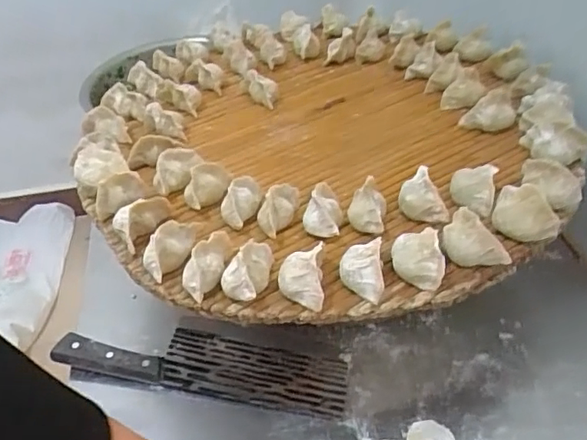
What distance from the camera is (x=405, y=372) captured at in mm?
579

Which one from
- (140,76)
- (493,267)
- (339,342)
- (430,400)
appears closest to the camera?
(493,267)

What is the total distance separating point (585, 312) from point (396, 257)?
0.958 ft

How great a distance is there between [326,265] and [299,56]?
0.383 metres

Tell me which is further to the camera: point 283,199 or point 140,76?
point 140,76

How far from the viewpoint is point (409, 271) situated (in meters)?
0.431

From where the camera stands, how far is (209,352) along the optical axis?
23.41 inches

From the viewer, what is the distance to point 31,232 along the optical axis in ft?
6.446

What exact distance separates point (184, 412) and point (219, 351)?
72 mm

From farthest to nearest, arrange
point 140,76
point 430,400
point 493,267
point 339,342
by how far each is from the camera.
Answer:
point 140,76, point 339,342, point 430,400, point 493,267

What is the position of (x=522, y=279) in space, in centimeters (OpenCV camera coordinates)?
(26.1, 6.8, 64.8)

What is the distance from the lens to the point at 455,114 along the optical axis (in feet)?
2.035

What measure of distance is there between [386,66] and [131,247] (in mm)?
403

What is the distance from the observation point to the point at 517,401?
54.4cm

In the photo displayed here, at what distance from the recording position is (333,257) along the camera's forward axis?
47.5cm

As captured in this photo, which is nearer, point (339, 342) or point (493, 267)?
point (493, 267)

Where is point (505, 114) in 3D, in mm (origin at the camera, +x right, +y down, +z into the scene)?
(216, -107, 585)

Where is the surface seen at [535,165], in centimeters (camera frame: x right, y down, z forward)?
(21.1, -4.7, 49.7)

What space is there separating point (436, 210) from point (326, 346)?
210 millimetres

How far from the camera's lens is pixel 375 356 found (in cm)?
59.8

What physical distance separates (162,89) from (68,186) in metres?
1.372

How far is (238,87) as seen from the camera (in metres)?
0.697

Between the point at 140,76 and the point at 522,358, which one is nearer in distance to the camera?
the point at 522,358
